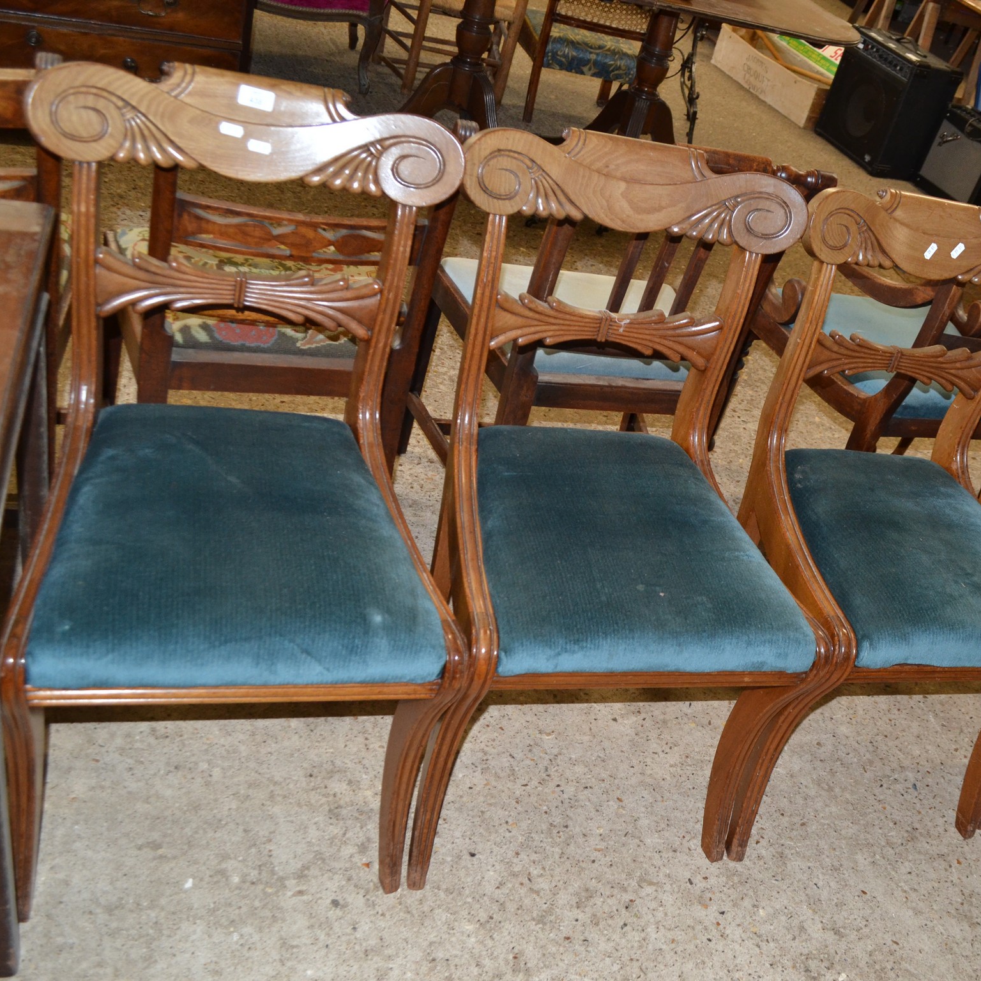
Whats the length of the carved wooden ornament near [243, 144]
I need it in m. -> 0.44 m
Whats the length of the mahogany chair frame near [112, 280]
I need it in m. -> 0.87 m
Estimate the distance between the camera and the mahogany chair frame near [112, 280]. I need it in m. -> 1.58 m
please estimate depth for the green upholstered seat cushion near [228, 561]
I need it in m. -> 1.48 m
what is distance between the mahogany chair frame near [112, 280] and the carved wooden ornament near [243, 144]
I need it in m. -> 0.19 m
